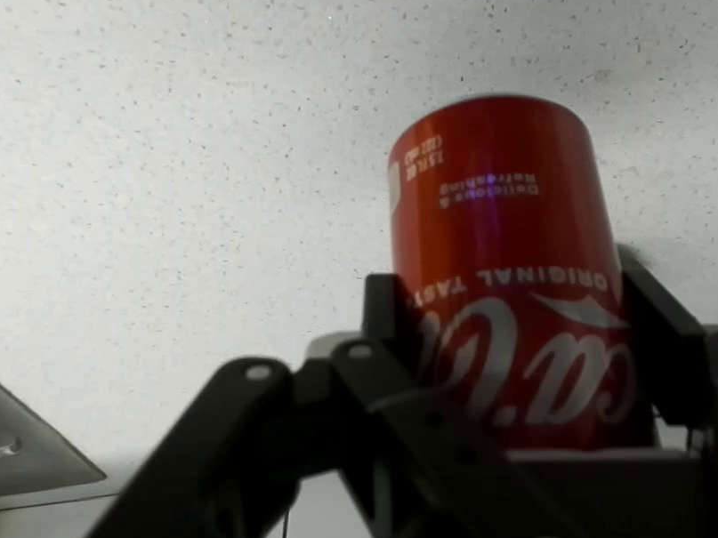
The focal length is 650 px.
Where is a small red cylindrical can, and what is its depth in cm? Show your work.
Position in the image: (507, 263)
Endpoints: (408, 304), (617, 259)
Size in pixels = √((617 - 408)² + (304 - 259)²) = 214 px
Physical size ≈ 5.1 cm
Depth = focal length × physical size / size in pixels = 650 × 5.1 / 214 = 15.5 cm
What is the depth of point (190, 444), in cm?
9.8
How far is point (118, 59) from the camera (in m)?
0.362
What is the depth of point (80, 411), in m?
0.616
